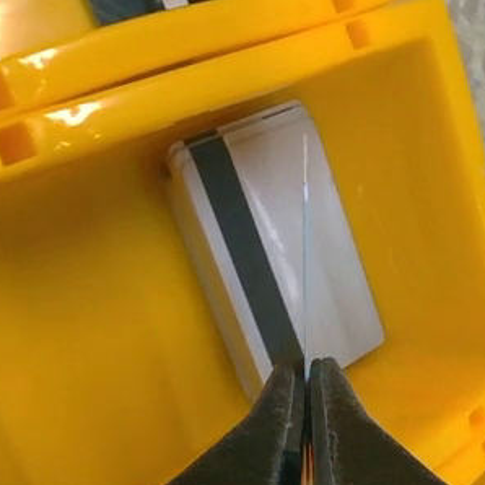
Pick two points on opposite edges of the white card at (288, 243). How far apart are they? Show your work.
Physical size ≈ 5.5 cm
Endpoints: (199, 276), (346, 223)
Size in the image = √((346 − 199)² + (276 − 223)²) = 156 px
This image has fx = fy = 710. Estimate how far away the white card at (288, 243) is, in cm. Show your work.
Distance from the camera = focal length × physical size / size in the image = 710 × 5.5 / 156 = 25.0 cm
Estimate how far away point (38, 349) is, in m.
0.205
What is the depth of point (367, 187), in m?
0.233
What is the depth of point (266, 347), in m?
0.232
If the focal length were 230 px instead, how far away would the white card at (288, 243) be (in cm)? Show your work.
Distance from the camera = focal length × physical size / size in the image = 230 × 5.5 / 156 = 8.1 cm
